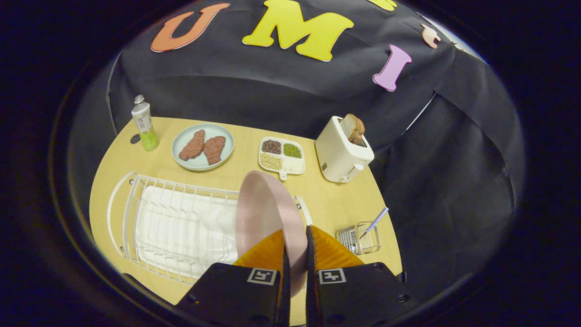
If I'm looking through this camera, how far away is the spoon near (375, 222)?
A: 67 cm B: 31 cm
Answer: B
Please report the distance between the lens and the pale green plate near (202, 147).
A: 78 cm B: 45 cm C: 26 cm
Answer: B
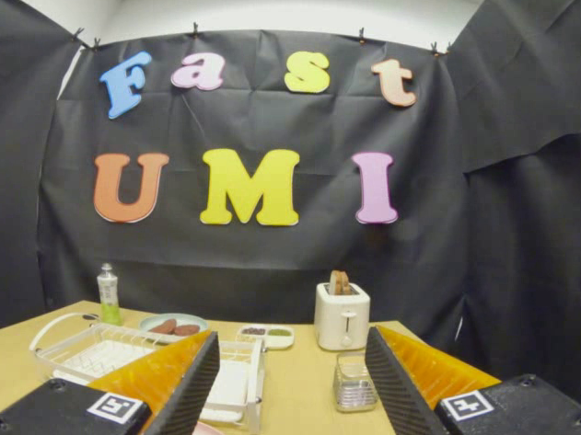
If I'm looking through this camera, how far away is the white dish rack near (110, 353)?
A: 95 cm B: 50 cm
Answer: B
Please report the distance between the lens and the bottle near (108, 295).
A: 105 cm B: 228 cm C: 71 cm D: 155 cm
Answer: C
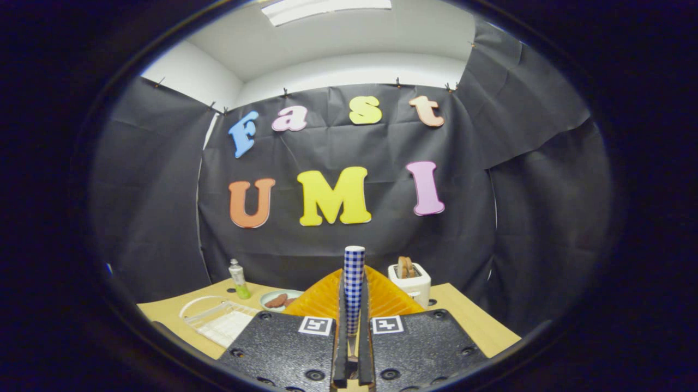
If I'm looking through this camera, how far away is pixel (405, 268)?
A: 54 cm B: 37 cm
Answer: A
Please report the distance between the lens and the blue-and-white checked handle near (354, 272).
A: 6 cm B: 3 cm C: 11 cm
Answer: C
